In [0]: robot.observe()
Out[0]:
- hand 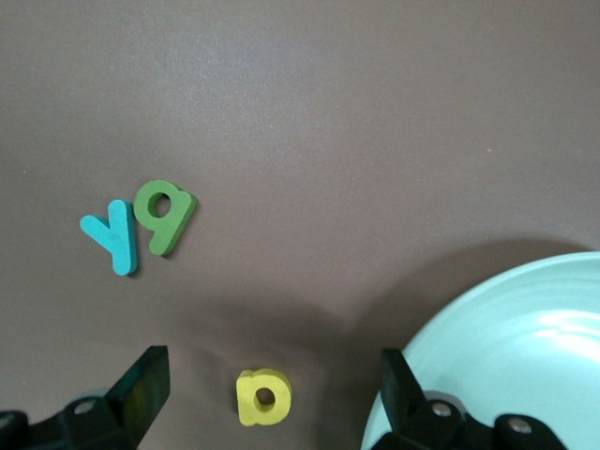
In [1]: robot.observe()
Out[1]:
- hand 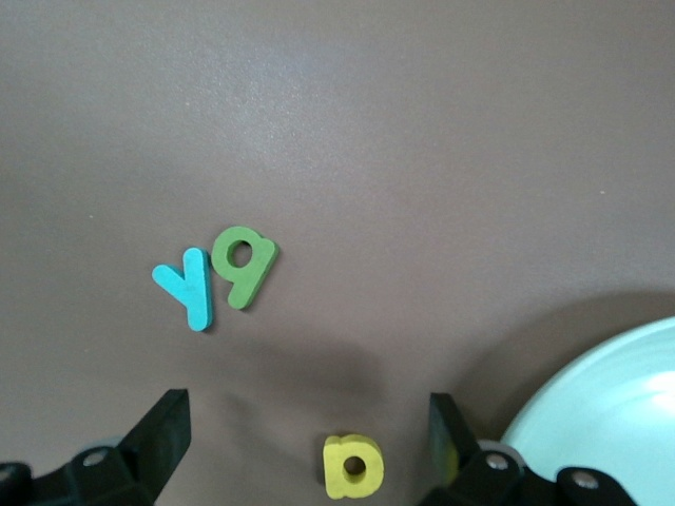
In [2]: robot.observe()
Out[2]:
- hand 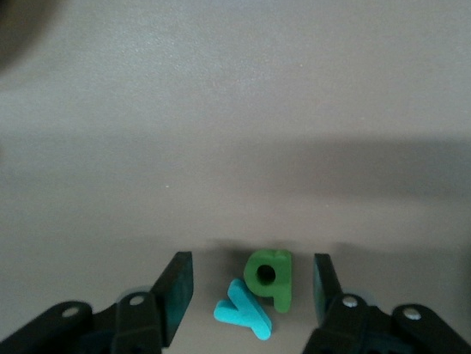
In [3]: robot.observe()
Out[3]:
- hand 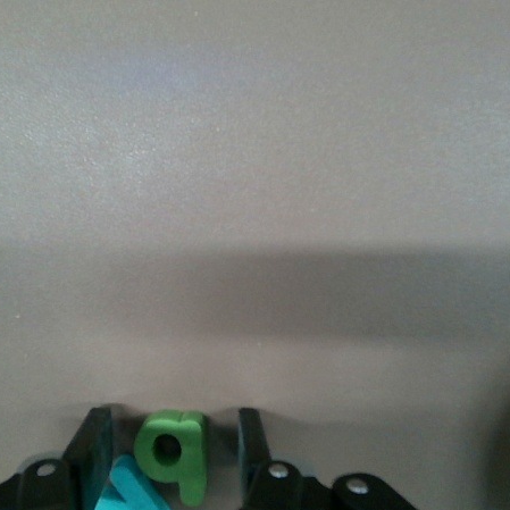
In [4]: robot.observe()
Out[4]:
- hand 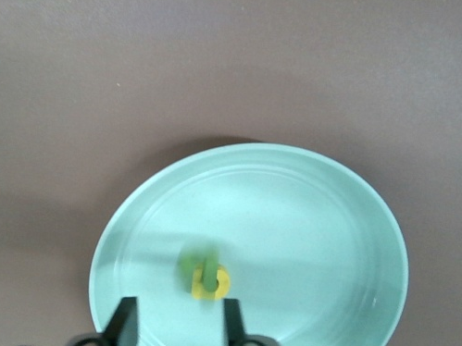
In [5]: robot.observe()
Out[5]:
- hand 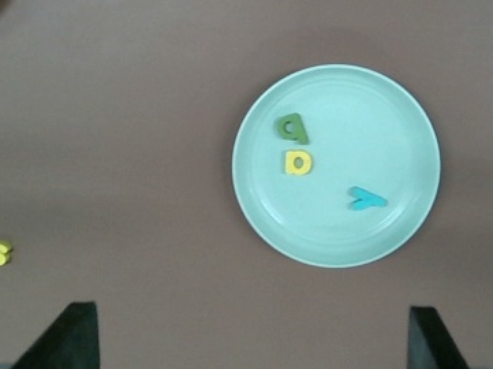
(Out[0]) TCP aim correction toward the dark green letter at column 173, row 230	5 centimeters left / 6 centimeters up.
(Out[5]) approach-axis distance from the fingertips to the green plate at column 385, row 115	35 centimeters.
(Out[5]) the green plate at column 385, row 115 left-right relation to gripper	Right.
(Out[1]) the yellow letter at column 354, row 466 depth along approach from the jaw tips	1 centimeter.
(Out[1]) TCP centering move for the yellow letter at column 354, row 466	2 centimeters right / 3 centimeters down.
